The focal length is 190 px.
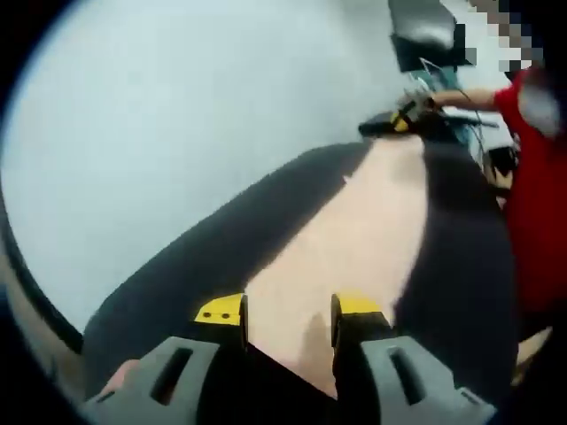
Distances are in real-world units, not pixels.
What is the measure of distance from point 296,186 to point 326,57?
1028 millimetres

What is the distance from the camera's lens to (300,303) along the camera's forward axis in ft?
0.588

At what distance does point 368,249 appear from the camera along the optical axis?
0.209 meters

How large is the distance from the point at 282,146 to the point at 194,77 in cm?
44.0

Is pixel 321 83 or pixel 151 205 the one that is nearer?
pixel 151 205

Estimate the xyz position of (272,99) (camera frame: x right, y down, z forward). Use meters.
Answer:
(-0.059, -0.459, 0.658)

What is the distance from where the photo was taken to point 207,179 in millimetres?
527

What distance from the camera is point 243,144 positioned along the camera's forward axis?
1.975 ft

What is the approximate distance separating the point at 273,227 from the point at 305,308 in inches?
7.37

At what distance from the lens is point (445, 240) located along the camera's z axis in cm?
16.4

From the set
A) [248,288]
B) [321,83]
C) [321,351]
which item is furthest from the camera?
[321,83]

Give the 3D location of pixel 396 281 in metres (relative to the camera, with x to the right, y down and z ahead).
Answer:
(0.110, 0.068, 0.156)

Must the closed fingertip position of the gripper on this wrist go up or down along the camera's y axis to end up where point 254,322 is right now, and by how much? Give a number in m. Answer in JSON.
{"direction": "down", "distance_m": 0.067}

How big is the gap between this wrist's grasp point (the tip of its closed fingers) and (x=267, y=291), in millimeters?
97

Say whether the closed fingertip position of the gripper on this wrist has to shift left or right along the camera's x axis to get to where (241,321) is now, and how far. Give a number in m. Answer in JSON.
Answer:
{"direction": "left", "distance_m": 0.020}

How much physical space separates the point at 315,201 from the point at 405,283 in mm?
244

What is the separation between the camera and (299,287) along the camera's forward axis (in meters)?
0.199

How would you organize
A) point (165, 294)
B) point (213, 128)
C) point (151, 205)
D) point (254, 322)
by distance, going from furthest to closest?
point (213, 128), point (151, 205), point (165, 294), point (254, 322)

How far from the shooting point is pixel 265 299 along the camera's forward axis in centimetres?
19.9

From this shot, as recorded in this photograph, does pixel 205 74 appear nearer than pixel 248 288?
No

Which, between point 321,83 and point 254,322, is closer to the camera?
point 254,322

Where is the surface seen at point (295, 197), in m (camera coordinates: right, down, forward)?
(0.019, -0.036, 0.422)

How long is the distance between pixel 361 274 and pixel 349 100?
129.3cm

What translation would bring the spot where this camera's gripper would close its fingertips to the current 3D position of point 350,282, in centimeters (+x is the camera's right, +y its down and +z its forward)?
(6.9, 2.3, 5.5)

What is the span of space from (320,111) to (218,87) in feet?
1.889

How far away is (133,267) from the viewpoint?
14.51 inches

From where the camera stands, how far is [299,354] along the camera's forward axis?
12.9cm
